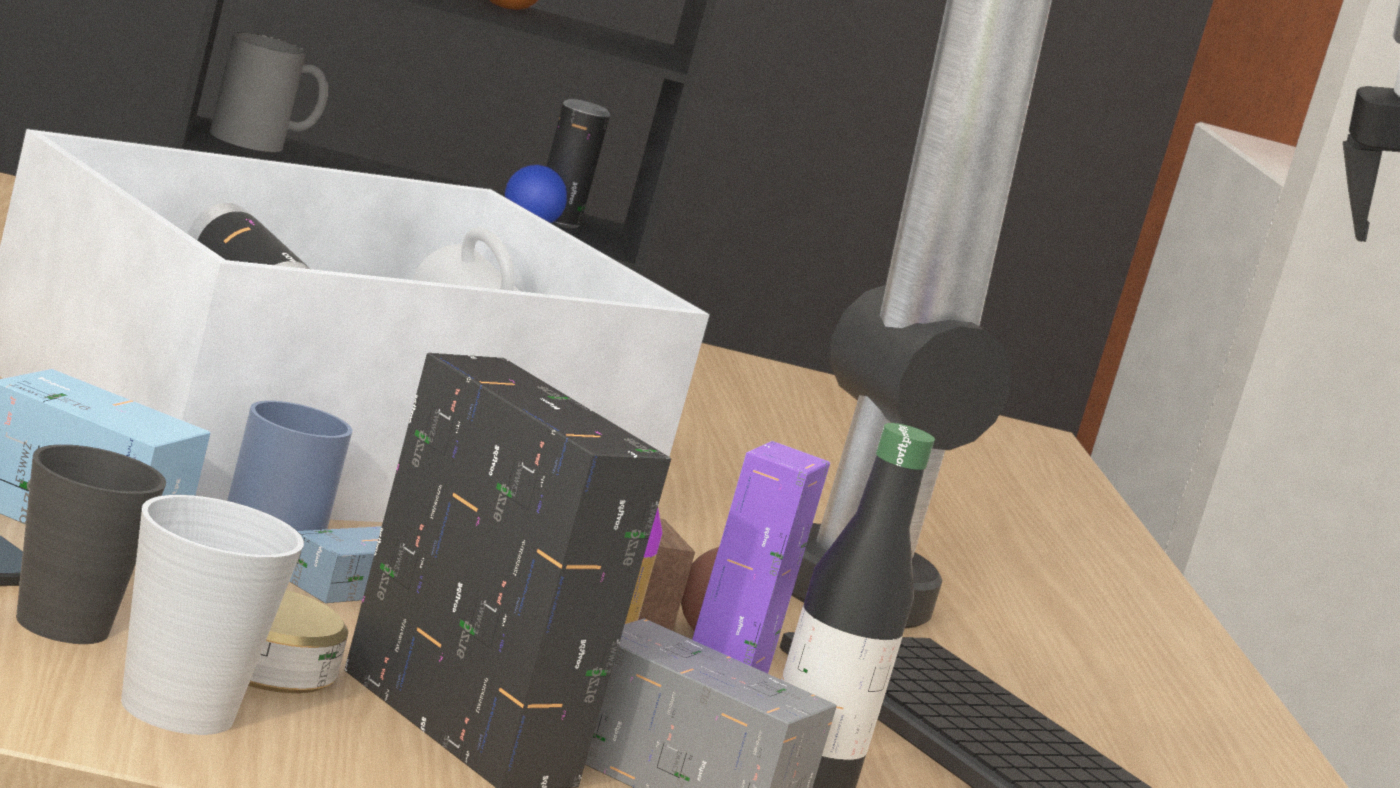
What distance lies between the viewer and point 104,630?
1782 mm

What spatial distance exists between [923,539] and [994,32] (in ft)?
1.652

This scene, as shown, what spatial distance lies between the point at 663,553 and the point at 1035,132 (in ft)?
9.306

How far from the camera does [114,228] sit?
211.0 centimetres

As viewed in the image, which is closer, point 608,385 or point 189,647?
point 189,647

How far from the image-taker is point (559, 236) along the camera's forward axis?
238.2 centimetres

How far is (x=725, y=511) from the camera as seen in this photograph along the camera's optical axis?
2404mm

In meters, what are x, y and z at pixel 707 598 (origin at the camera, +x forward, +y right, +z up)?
(1.836, 0.004, -0.119)

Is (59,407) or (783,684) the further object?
(59,407)

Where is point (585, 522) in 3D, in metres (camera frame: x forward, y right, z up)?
(1.700, -0.062, -0.069)

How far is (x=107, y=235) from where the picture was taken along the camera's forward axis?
211.7 centimetres

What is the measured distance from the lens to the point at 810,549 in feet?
7.337

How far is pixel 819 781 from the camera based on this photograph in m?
1.814

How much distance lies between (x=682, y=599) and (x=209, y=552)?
492 millimetres

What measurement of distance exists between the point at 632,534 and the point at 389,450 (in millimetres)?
438

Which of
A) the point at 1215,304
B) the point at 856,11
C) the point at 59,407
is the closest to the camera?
the point at 59,407

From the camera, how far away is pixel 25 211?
7.263ft
